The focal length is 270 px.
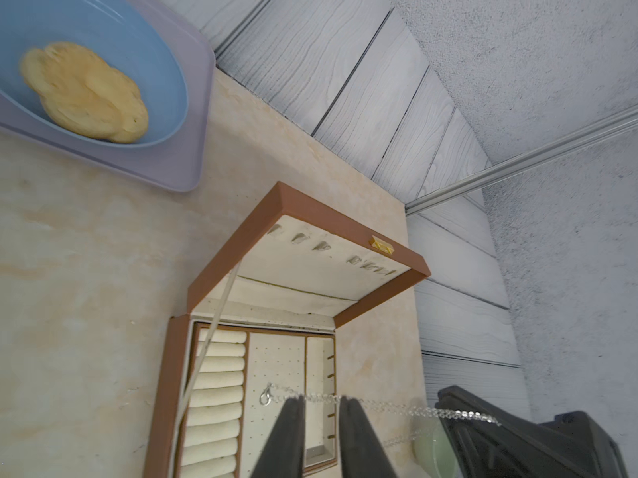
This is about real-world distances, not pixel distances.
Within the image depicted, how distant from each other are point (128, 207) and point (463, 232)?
756 mm

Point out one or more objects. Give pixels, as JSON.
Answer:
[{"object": "jewelry chain", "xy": [398, 408]}]

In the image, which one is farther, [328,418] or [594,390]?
[594,390]

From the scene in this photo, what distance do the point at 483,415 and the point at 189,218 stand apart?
354 mm

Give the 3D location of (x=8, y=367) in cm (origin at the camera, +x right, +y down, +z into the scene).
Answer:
(-25.8, 10.0, 21.2)

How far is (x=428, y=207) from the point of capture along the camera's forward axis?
79.4 centimetres

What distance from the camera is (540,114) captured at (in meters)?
0.61

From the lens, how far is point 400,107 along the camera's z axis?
0.57 meters

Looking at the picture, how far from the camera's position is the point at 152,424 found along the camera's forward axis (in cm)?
26.6

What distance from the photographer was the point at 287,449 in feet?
0.21

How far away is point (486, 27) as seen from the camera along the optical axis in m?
0.46

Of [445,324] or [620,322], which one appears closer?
[620,322]

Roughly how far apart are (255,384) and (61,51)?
1.217ft

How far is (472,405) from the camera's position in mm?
142

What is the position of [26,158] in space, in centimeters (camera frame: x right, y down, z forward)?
(-28.1, -7.2, 25.5)

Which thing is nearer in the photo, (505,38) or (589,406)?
(505,38)

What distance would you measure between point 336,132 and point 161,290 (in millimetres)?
470

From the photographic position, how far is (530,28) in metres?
0.46
